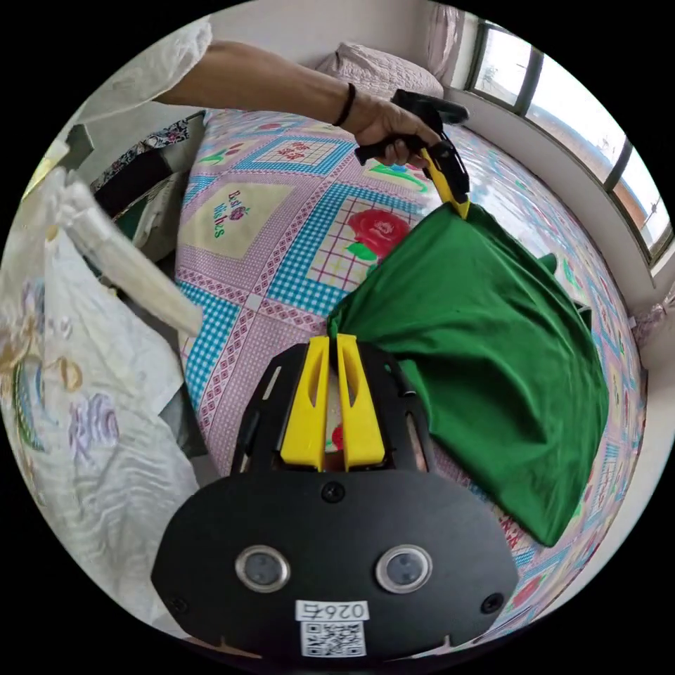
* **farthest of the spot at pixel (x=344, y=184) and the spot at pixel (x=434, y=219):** spot at pixel (x=344, y=184)
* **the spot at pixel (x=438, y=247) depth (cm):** 22.3
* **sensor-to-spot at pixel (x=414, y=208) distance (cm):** 28.3
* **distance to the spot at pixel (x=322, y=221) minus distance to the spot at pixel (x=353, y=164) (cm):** -7.2
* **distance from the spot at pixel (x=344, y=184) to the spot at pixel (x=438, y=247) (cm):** 21.7
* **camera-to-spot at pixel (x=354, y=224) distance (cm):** 25.9
